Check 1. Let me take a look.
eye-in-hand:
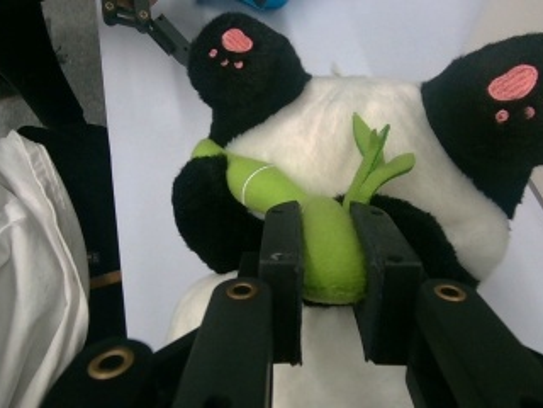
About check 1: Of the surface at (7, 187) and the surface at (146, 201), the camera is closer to the surface at (146, 201).
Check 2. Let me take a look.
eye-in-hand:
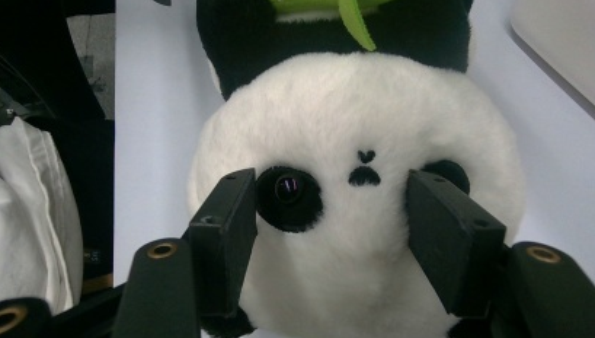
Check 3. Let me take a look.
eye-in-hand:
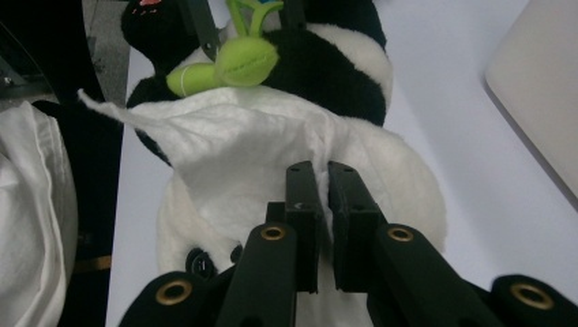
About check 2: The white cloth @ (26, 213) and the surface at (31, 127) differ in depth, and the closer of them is the white cloth @ (26, 213).
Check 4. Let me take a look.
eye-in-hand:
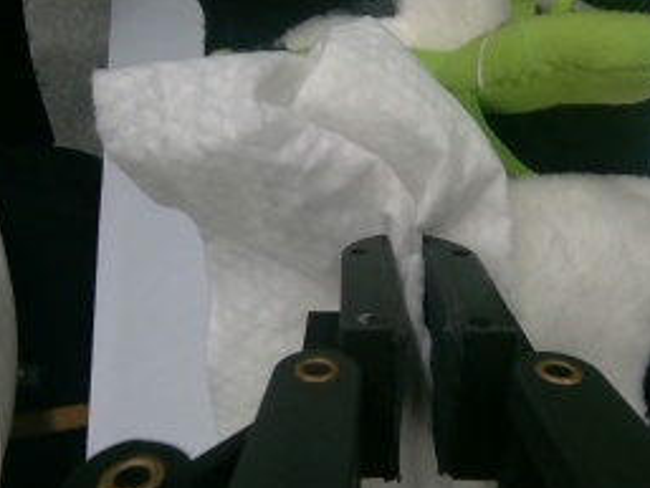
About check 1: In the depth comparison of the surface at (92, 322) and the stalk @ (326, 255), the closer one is the stalk @ (326, 255).
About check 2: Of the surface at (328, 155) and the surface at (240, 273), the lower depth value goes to the surface at (240, 273).
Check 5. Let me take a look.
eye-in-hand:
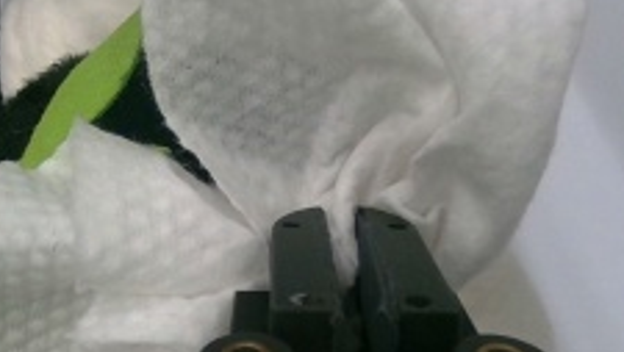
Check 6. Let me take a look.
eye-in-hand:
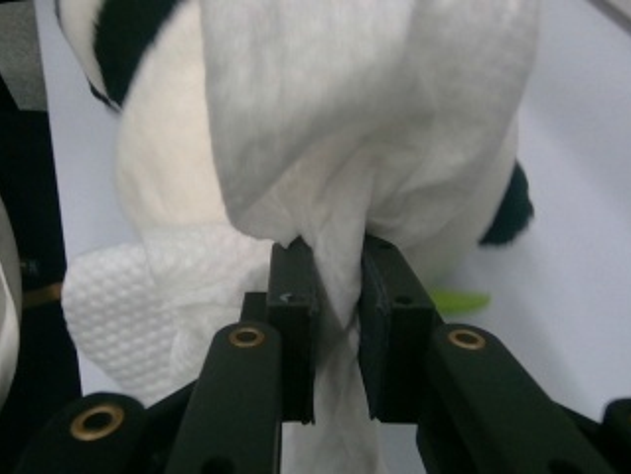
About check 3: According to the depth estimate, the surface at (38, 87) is 47.2 inches from the camera.
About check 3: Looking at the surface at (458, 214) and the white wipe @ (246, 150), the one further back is the surface at (458, 214).
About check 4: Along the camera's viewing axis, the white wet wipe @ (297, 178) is 4.0 inches out.
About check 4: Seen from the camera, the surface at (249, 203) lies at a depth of 4.2 inches.
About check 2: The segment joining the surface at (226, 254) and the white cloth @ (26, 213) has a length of 11.0 inches.
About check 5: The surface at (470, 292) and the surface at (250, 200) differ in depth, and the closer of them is the surface at (250, 200).
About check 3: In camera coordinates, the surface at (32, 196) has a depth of 10.1 inches.
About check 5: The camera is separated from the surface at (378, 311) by 3.2 inches.
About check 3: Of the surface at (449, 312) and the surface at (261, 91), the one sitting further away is the surface at (261, 91).
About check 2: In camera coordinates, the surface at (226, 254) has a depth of 2.7 inches.
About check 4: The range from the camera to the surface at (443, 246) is 3.8 inches.
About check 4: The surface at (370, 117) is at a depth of 4.0 inches.
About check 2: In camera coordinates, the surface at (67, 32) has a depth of 15.9 inches.
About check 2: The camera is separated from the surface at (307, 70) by 4.8 inches.
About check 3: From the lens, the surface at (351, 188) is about 3.3 inches away.
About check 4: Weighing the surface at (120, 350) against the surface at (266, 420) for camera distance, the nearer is the surface at (266, 420).
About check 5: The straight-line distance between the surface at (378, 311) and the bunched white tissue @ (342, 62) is 1.8 inches.
